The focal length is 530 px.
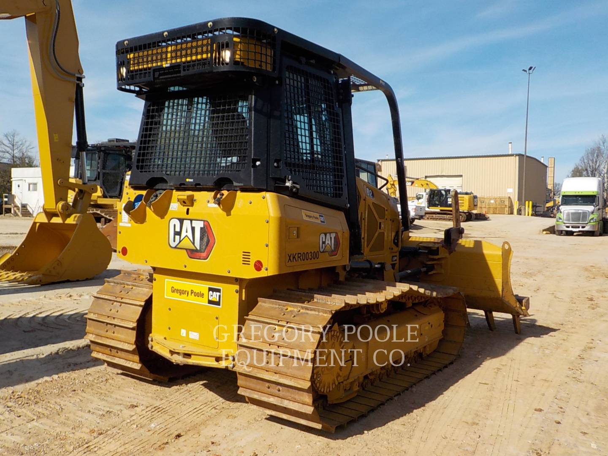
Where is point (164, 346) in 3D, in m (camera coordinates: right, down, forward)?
(-1.16, 0.99, 4.38)

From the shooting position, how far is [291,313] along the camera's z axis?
3857 millimetres

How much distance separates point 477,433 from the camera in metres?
4.04

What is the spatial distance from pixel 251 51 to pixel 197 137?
0.92 meters

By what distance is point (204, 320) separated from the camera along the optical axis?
4250 mm

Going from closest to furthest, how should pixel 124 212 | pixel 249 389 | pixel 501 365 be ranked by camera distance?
pixel 249 389, pixel 124 212, pixel 501 365

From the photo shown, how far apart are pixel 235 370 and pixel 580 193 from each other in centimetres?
2832

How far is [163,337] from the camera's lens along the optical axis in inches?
178

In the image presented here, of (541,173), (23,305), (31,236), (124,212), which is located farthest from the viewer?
(541,173)

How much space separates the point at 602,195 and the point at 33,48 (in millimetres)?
30434

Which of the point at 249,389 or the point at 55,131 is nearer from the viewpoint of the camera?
the point at 249,389

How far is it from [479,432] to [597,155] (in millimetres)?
68547

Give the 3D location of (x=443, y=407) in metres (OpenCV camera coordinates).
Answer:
(1.21, 1.55, 4.57)

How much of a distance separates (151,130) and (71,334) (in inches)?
127

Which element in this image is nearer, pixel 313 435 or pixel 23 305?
pixel 313 435

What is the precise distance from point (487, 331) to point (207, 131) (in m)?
5.03

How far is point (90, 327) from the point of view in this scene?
492 cm

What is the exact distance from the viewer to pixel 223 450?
12.0ft

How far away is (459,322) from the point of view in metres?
6.24

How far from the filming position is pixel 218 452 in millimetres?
3639

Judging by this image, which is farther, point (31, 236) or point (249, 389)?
point (31, 236)

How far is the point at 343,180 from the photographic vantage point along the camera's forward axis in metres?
4.75

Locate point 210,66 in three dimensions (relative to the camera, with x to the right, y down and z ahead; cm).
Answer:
(-70, -121, 394)
